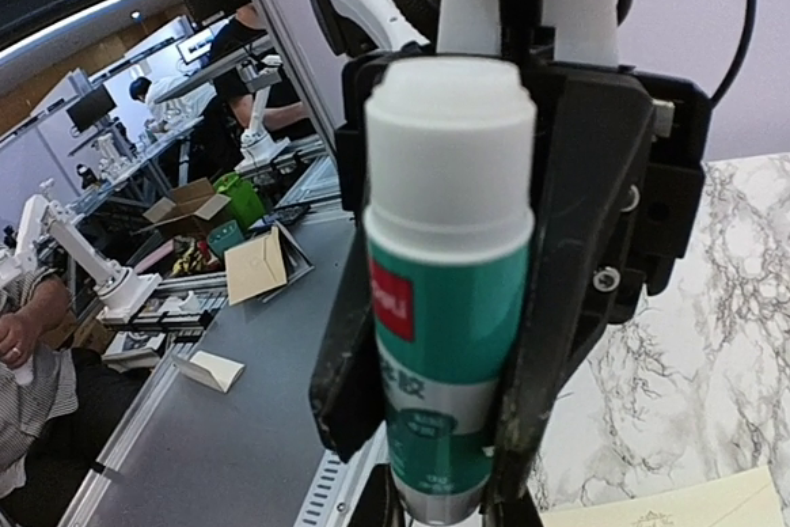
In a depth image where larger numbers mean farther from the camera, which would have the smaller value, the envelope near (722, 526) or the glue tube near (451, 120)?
the glue tube
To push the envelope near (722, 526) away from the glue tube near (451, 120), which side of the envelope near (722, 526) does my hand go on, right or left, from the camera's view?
left
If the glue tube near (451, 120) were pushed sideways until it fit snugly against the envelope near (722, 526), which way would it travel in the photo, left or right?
right
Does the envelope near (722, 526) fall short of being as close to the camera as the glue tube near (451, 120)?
yes
